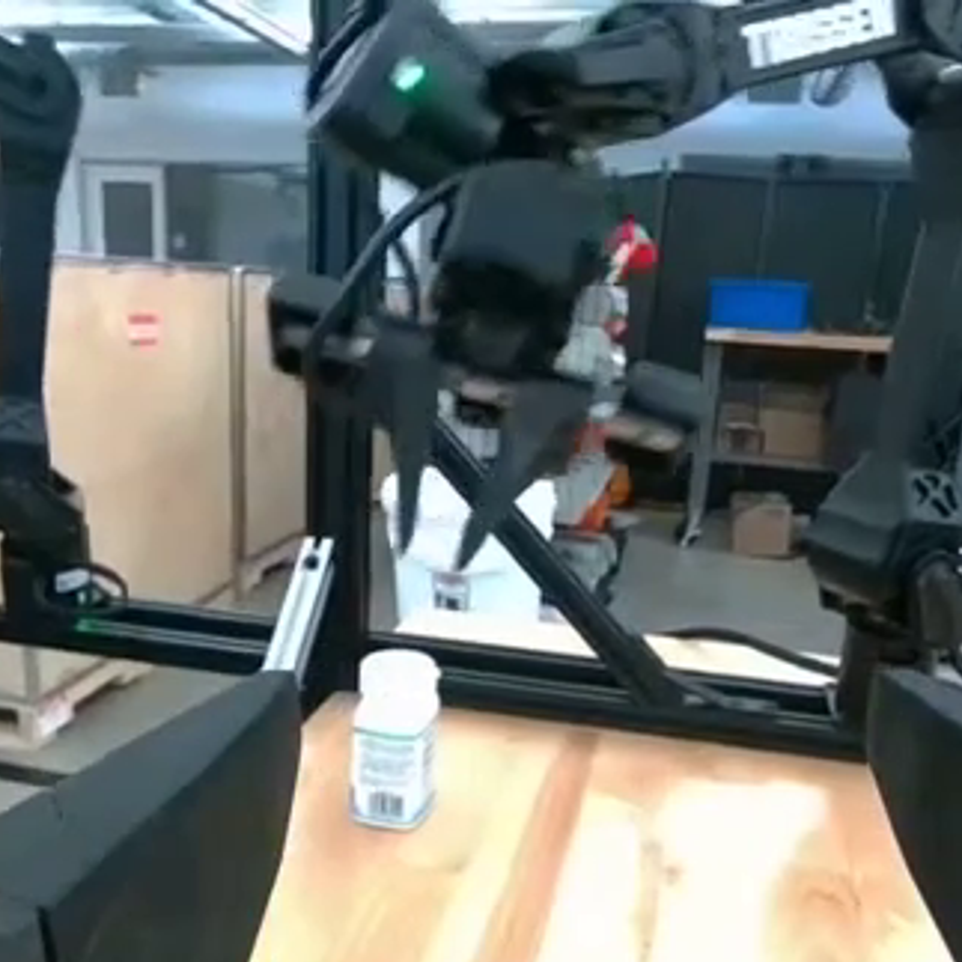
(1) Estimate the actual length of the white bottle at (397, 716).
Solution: about 9.0 centimeters
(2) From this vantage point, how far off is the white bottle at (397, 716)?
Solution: about 48.4 centimeters
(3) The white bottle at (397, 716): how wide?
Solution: about 4.1 centimeters
